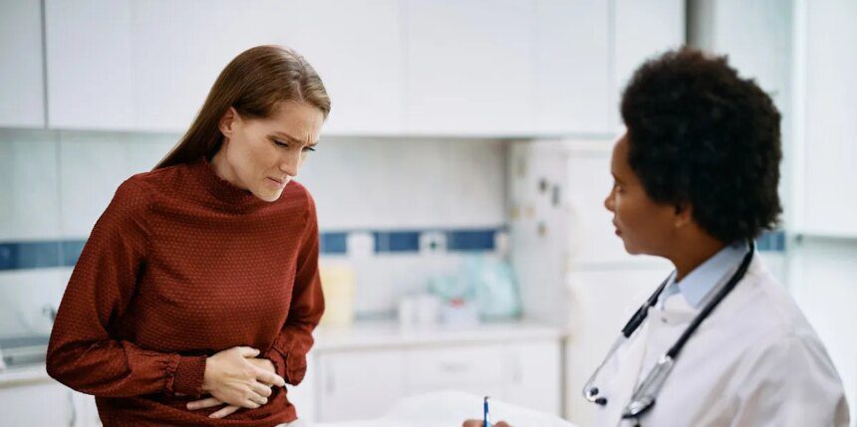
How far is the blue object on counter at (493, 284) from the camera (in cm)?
360.9
